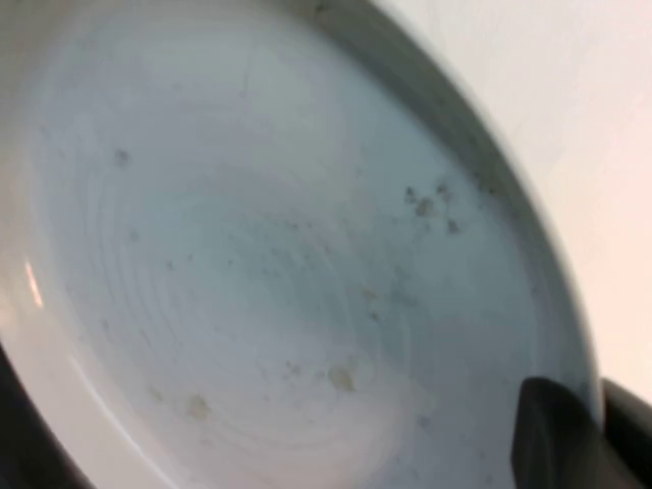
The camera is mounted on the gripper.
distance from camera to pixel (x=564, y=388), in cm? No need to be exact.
about 11 centimeters

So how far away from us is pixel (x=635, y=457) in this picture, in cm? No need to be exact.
about 9 centimeters

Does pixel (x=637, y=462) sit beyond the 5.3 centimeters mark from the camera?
yes

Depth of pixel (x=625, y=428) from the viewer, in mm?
about 96 millimeters

